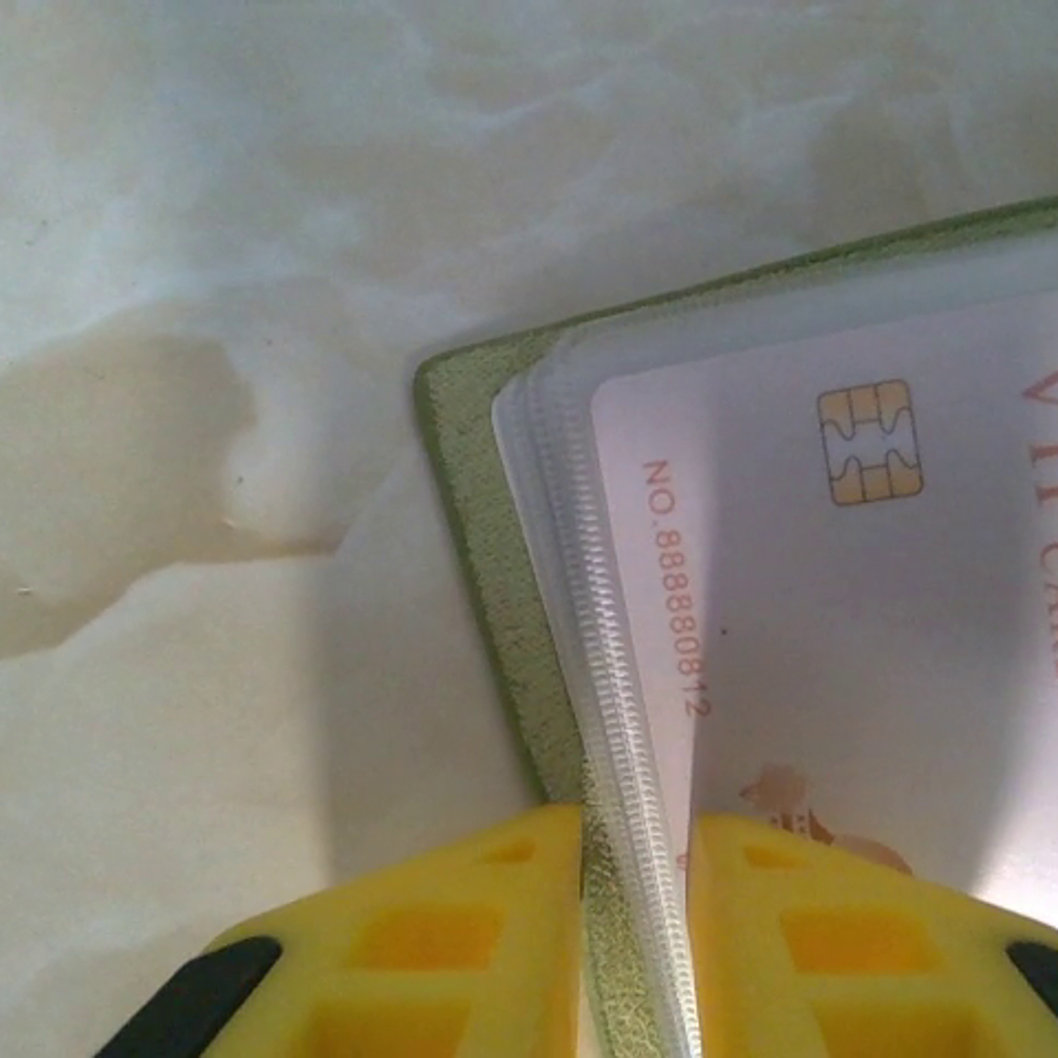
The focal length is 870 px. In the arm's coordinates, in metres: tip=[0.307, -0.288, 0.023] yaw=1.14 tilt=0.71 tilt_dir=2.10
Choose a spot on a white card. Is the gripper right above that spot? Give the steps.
White card: at (911, 549)
Where the gripper would land: (636, 849)
Gap right in the picture ≈ 0.019 m
Gap up in the picture ≈ 0.032 m
Picture right, in the arm's axes = (cos(yaw), sin(yaw)) = (cos(1.14), sin(1.14)) = (0.418, 0.909)
Picture up, in the arm's axes = (-sin(yaw), cos(yaw)) = (-0.909, 0.418)
Move = gap right × picture right + gap up × picture up = 0.019 × (0.418, 0.909) + 0.032 × (-0.909, 0.418) = (-0.021, 0.031) m
Target = tip + move = (0.307, -0.288) + (-0.021, 0.031) = (0.286, -0.257) m
Length of the move = √((-0.021)² + 0.031²) = 0.037 m
Lined up (within 0.02 m)? 0.037 ≥ 0.02, so no
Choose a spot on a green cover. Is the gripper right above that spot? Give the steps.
Green cover: at (457, 384)
Where the gripper would land: (636, 849)
Gap right in the picture ≈ -0.019 m
Gap up in the picture ≈ 0.052 m
Picture right, in the arm's axes = (cos(yaw), sin(yaw)) = (cos(1.14), sin(1.14)) = (0.418, 0.909)
Picture up, in the arm's axes = (-sin(yaw), cos(yaw)) = (-0.909, 0.418)
Move = gap right × picture right + gap up × picture up = -0.019 × (0.418, 0.909) + 0.052 × (-0.909, 0.418) = (-0.055, 0.004) m
Target = tip + move = (0.307, -0.288) + (-0.055, 0.004) = (0.252, -0.284) m
Length of the move = √((-0.055)² + 0.004²) = 0.055 m
Lined up (within 0.02 m)? 0.055 ≥ 0.02, so no
